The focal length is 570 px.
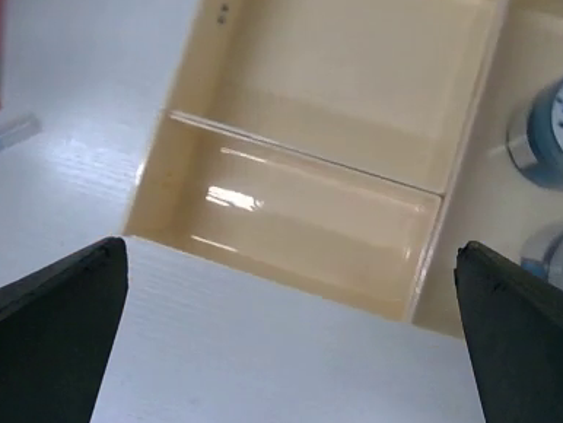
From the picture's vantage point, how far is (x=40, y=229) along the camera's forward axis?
40.8 cm

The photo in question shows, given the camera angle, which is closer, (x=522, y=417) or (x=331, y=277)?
(x=522, y=417)

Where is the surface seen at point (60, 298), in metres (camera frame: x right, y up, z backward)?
(-0.043, -0.017, -0.115)

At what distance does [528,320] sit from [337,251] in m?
0.28

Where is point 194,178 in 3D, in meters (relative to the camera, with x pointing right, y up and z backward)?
(-0.058, 0.023, -0.391)

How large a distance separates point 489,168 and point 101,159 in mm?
265

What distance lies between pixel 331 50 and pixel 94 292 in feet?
0.96

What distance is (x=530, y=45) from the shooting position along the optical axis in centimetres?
37.0

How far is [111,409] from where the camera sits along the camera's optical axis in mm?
399

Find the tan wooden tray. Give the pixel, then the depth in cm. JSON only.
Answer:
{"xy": [190, 51], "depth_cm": 32.9}

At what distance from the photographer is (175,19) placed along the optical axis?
400 mm

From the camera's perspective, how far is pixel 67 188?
1.332ft

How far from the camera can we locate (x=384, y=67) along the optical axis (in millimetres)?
380

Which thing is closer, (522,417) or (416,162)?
(522,417)

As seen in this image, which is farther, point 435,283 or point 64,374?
point 435,283

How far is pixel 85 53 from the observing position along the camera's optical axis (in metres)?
0.41

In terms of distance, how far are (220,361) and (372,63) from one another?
22.5 cm

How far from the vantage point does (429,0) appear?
1.239 feet
